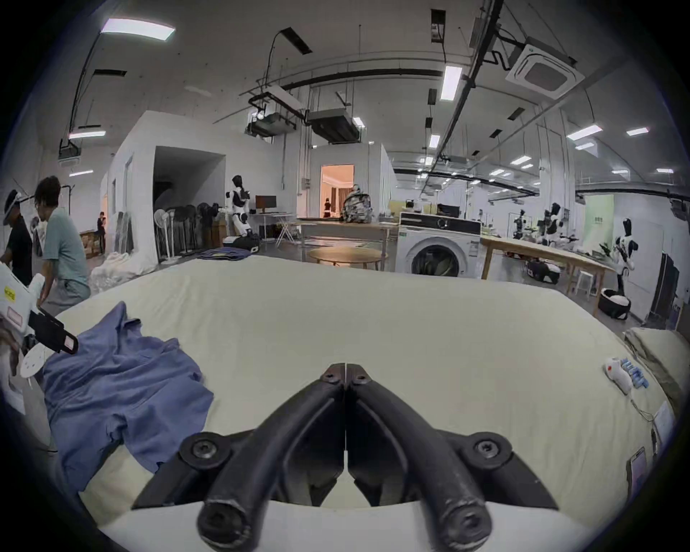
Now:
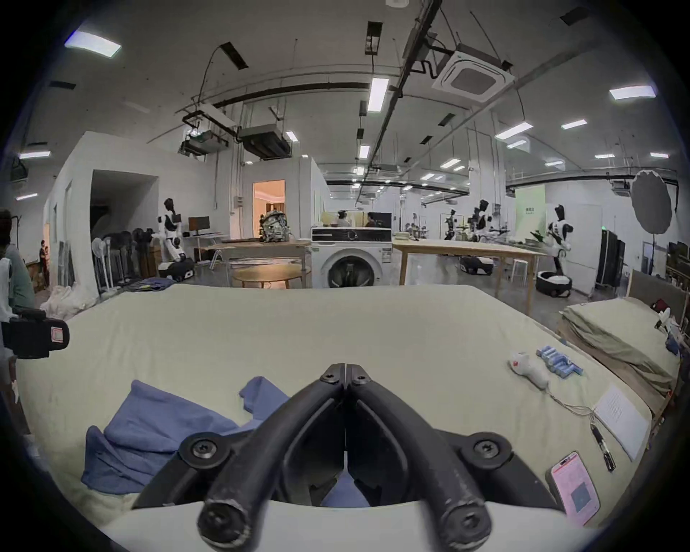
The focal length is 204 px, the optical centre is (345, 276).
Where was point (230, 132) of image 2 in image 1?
[298, 114]
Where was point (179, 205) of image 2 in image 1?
[247, 183]
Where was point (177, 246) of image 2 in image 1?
[244, 221]
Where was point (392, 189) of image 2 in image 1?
[458, 182]
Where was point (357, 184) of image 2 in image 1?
[424, 175]
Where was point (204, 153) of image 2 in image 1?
[271, 135]
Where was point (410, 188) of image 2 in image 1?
[478, 182]
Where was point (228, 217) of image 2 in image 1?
[295, 197]
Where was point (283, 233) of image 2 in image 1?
[366, 214]
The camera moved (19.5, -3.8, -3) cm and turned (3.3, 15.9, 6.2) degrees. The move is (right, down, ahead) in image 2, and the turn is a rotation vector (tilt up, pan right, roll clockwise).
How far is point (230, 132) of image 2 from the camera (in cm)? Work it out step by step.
Match in image 1: (298, 114)
Lens distortion: too large to triangulate
Estimated depth ≈ 414.3 cm
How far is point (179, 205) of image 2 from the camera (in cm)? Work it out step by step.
Match in image 1: (247, 183)
Lens distortion: too large to triangulate
Estimated depth ≈ 396.7 cm
